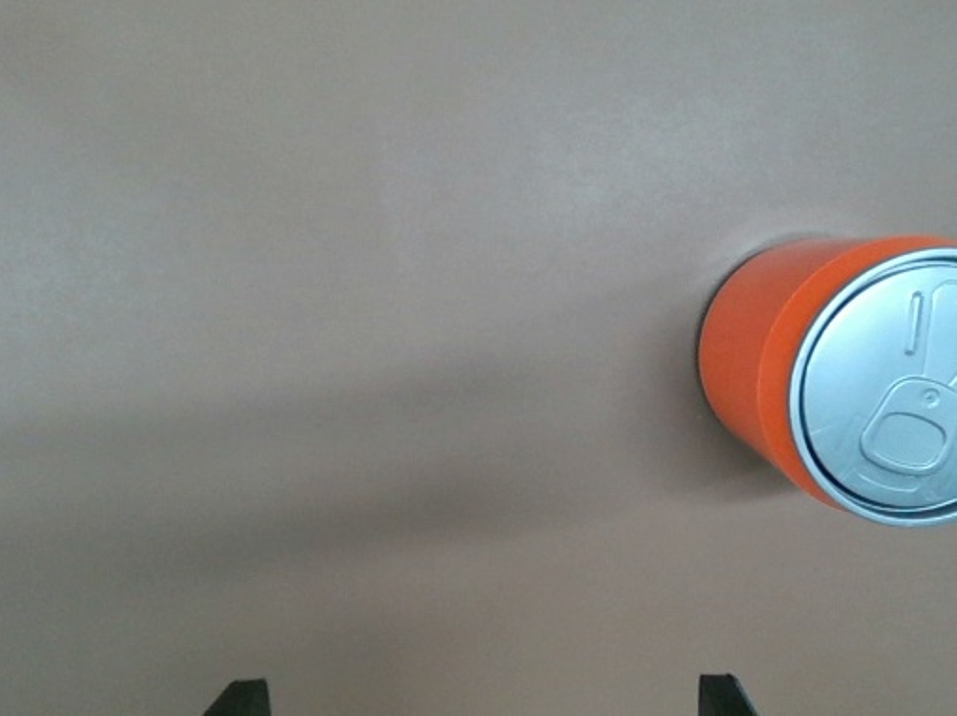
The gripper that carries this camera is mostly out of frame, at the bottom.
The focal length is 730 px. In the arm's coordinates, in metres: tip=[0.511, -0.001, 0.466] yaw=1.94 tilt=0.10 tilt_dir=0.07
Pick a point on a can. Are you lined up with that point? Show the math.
Can: at (894, 372)
Where the gripper would land: (532, 375)
Gap right in the picture ~ 0.215 m
Gap up in the picture ~ 0.031 m
Picture right, in the arm's axes = (cos(yaw), sin(yaw)) = (cos(1.94), sin(1.94)) = (-0.361, 0.933)
Picture up, in the arm's axes = (-sin(yaw), cos(yaw)) = (-0.933, -0.361)
Move = gap right * picture right + gap up * picture up = 0.215 * (-0.361, 0.933) + 0.031 * (-0.933, -0.361) = (-0.107, 0.189) m
New position = tip + move = (0.511, -0.001) + (-0.107, 0.189) = (0.404, 0.188) m
Length of the move = sqrt((-0.107)**2 + 0.189**2) = 0.217 m
Lined up (within 0.02 m)? 0.217 >= 0.02, so no
